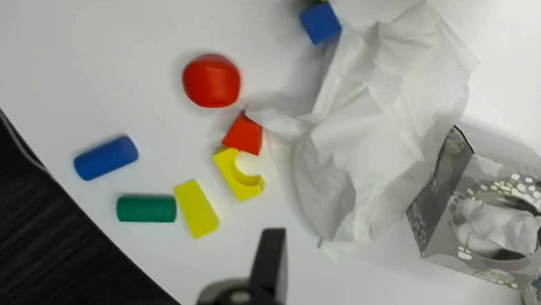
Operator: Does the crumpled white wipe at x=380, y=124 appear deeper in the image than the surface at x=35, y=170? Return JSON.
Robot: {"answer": false}
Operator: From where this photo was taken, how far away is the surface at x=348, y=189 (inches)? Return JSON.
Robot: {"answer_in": 22.9}
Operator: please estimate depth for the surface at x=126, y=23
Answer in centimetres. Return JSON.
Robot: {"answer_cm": 54.9}
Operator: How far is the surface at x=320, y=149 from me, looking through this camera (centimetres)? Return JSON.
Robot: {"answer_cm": 55.1}
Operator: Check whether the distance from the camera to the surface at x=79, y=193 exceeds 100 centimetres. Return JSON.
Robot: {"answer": false}
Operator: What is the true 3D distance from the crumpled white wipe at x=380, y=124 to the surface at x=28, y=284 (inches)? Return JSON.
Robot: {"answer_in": 56.3}
